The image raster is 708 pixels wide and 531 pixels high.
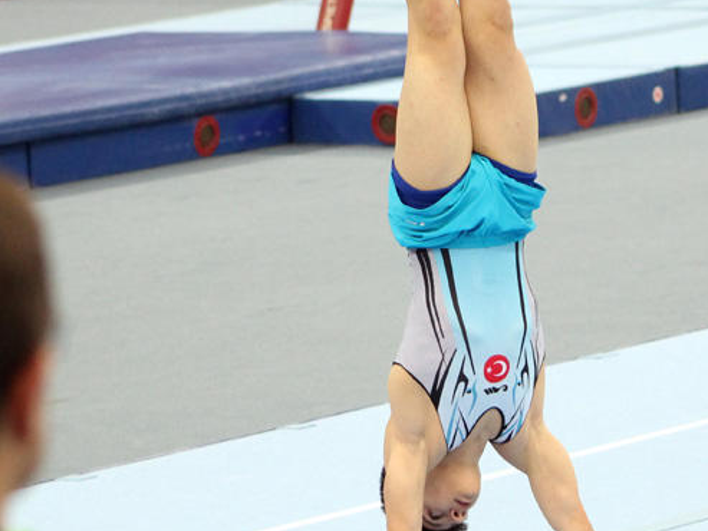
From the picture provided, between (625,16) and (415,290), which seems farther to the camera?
(625,16)

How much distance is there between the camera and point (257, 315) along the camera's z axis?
1378 cm

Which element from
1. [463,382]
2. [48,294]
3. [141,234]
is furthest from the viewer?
[141,234]

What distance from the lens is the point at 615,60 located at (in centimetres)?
2048

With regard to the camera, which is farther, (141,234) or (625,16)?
(625,16)

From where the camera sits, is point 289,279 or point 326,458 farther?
point 289,279

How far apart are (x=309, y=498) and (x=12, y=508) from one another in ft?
2.01

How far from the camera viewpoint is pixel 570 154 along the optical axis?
60.8 ft

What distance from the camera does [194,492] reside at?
33.8ft

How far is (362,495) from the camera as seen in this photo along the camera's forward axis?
1020 centimetres

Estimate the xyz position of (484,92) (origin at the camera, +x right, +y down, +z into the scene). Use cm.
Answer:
(22, -29, 850)

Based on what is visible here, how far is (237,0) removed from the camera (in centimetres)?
2924

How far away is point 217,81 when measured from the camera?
19408mm

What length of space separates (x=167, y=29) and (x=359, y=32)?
5.11 feet

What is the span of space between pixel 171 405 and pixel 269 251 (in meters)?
3.68

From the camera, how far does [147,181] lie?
18.6 meters

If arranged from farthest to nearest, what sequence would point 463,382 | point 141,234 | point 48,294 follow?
point 141,234, point 463,382, point 48,294

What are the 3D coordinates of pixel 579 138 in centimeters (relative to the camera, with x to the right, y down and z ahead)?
(87, -49, 1917)

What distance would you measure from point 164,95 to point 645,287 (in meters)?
5.26

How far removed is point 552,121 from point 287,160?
1.03 m

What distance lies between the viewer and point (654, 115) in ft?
65.3

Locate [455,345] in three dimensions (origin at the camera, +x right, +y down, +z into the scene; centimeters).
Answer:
(17, 13, 815)

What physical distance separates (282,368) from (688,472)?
97.5 inches
